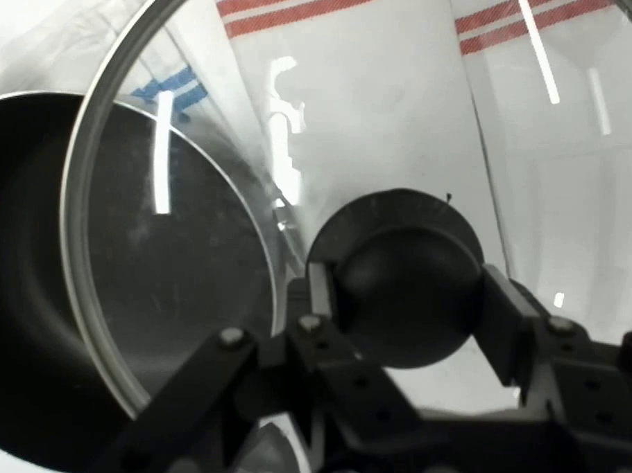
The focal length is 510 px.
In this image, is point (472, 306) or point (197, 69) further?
point (197, 69)

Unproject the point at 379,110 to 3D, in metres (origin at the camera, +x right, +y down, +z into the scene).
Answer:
(0.045, -0.090, 0.366)

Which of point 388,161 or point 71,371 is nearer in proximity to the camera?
point 388,161

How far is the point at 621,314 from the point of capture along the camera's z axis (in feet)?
1.28

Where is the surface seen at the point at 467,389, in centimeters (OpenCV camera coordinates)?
(12.1, 12.3, 40.9)

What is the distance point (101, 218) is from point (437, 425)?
156 millimetres

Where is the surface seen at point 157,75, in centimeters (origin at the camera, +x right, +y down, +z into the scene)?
(-11.6, -11.7, 36.9)

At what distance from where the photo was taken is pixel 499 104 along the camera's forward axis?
0.36 m

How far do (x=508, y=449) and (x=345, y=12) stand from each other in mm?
324

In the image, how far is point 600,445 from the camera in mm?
80

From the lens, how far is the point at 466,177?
374mm

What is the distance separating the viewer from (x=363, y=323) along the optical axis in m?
0.15

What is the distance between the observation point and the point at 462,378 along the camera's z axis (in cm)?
40.7

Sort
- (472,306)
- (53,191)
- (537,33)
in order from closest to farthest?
(472,306) < (537,33) < (53,191)

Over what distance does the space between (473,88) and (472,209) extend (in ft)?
0.28

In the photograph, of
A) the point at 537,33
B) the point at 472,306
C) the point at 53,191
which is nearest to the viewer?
the point at 472,306

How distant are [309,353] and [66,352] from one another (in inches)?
14.17

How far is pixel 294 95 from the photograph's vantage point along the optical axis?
0.37 meters

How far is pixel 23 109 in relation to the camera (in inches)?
11.63

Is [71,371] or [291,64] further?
[71,371]

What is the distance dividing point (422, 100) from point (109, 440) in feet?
1.09

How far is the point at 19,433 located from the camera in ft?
1.15

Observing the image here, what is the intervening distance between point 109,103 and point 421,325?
13.7 centimetres
